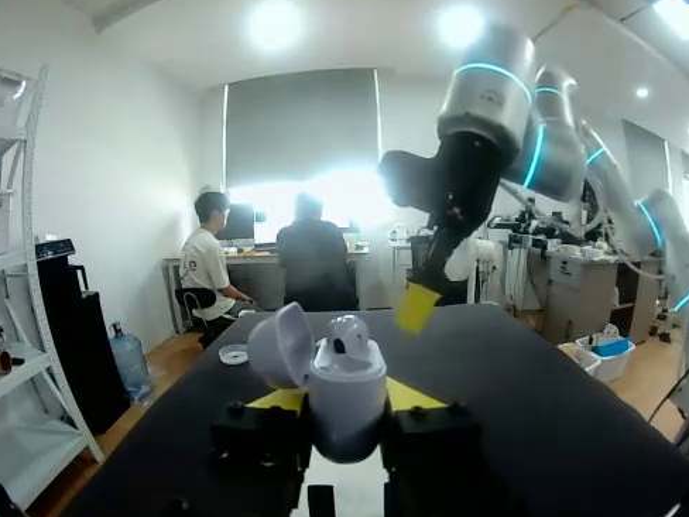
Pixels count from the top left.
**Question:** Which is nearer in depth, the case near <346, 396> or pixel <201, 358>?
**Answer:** case near <346, 396>

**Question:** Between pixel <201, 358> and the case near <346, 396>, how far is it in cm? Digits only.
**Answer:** 51

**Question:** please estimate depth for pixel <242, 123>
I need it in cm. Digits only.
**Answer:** 268

